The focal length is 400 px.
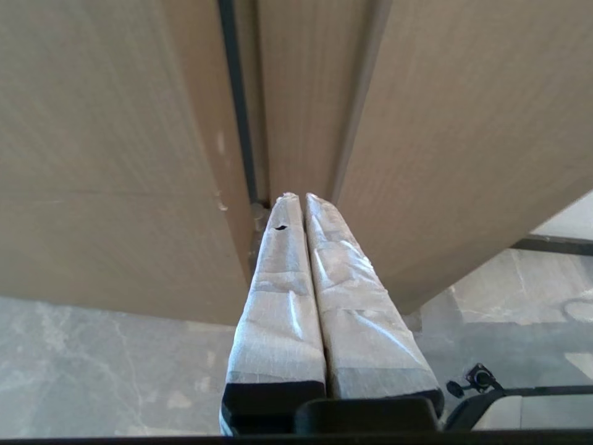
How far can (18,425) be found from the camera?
1.926 feet

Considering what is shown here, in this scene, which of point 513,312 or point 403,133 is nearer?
point 403,133

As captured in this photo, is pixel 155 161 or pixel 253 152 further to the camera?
pixel 253 152

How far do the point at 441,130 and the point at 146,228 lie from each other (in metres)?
0.222

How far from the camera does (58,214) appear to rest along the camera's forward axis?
0.297 metres

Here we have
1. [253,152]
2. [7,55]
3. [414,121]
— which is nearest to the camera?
[7,55]

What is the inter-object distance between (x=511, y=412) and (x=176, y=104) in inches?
17.85

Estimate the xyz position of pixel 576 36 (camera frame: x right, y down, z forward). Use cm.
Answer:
(12.5, -8.3, 19.1)

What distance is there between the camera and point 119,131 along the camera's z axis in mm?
191

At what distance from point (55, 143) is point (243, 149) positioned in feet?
0.424

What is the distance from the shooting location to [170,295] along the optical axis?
517mm

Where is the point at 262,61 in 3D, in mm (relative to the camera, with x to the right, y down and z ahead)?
(-20, -91, 230)

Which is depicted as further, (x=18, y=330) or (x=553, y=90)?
(x=18, y=330)

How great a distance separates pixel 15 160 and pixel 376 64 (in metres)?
0.211

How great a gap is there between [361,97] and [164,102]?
4.58 inches

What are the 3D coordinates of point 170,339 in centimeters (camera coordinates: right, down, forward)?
(-21.3, 19.6, 66.4)

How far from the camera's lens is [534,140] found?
0.259 m

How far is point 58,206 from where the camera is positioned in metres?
0.284

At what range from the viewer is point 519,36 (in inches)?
7.55

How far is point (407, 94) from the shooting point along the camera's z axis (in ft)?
0.757

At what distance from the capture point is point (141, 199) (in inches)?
10.30

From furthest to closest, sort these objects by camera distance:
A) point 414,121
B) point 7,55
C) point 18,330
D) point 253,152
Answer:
1. point 18,330
2. point 253,152
3. point 414,121
4. point 7,55

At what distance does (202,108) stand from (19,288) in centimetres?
57.8
